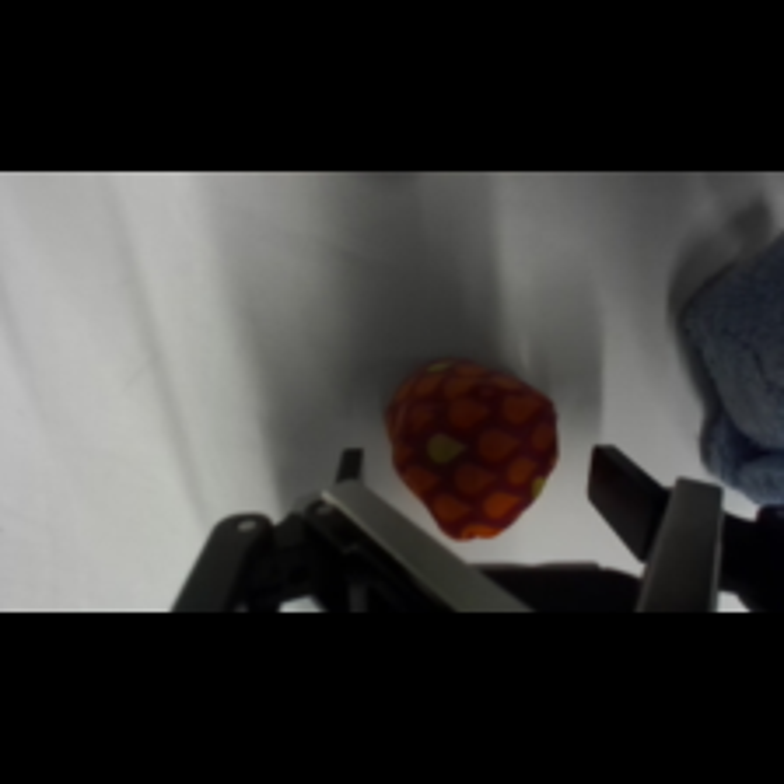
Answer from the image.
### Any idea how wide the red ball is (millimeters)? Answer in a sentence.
Edge to edge, the red ball spans 68 mm.

